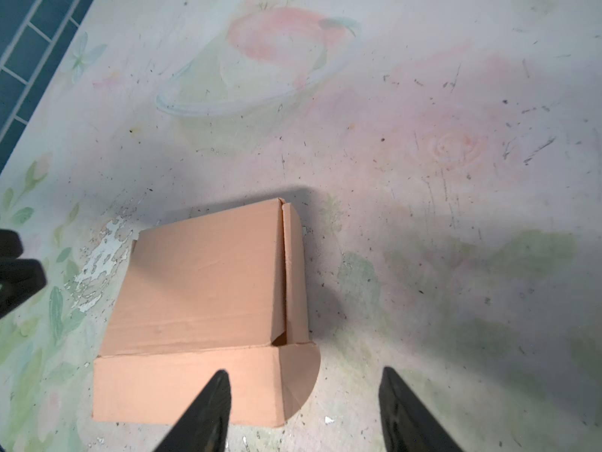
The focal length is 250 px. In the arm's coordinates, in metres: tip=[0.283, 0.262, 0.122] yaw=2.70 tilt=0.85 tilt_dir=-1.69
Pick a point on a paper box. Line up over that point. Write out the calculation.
Paper box: pixel (210, 309)
Spot straight below the gripper: (347, 354)
Offset right in the picture ~ -0.080 m
Offset up in the picture ~ 0.030 m
Picture right, in the arm's axes = (cos(yaw), sin(yaw)) = (cos(2.70), sin(2.70)) = (-0.904, 0.427)
Picture up, in the arm's axes = (-sin(yaw), cos(yaw)) = (-0.427, -0.904)
Move = offset right * picture right + offset up * picture up = -0.080 * (-0.904, 0.427) + 0.030 * (-0.427, -0.904) = (0.060, -0.061) m
New position = tip + move = (0.283, 0.262) + (0.060, -0.061) = (0.343, 0.201) m
Distance to move = sqrt(0.060**2 + (-0.061)**2) = 0.086 m
Already lined up (within 0.02 m)? 0.086 >= 0.02, so no
